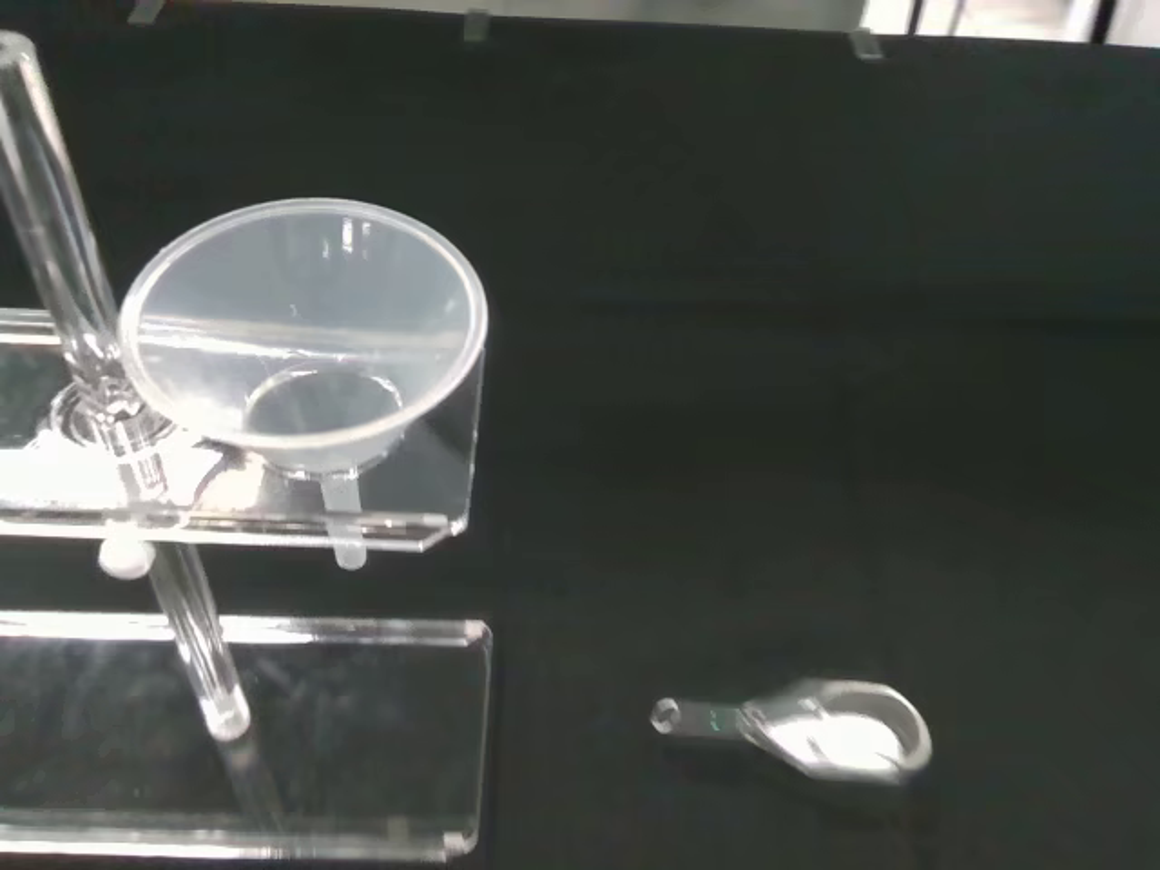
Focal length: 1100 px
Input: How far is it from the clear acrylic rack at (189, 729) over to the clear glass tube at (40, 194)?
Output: 0.248 m
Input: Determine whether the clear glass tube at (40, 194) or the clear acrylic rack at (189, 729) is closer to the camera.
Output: the clear glass tube
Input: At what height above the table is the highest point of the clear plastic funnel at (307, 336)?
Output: 0.219 m
